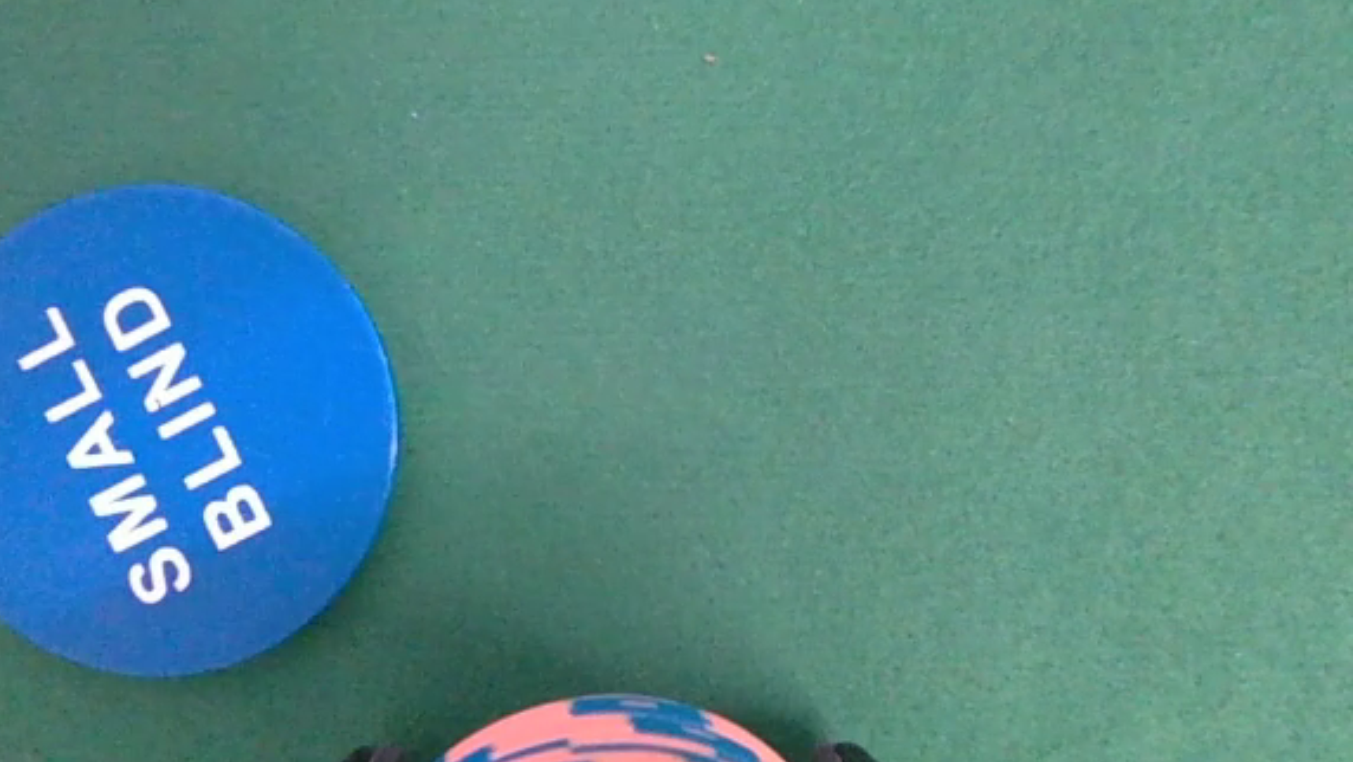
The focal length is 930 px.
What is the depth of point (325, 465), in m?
0.091
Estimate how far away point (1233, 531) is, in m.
0.095
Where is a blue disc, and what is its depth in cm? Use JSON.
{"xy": [157, 415], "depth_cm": 9.1}
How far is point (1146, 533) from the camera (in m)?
0.095
